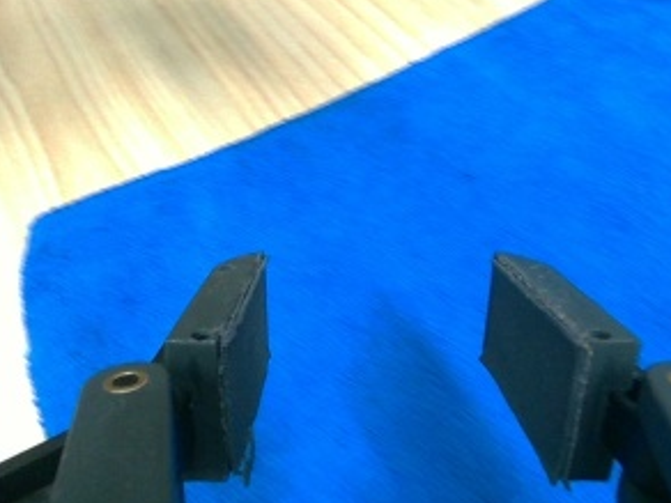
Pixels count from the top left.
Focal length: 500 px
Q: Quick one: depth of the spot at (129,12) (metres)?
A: It's roughly 0.216 m from the lens.
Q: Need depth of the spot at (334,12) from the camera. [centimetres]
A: Around 21.0 cm.
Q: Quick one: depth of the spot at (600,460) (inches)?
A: 2.8 in.
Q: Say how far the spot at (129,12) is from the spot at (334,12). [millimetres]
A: Best guess: 88 mm.
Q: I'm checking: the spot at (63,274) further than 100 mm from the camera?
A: Yep.
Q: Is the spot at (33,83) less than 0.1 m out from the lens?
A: Nope.
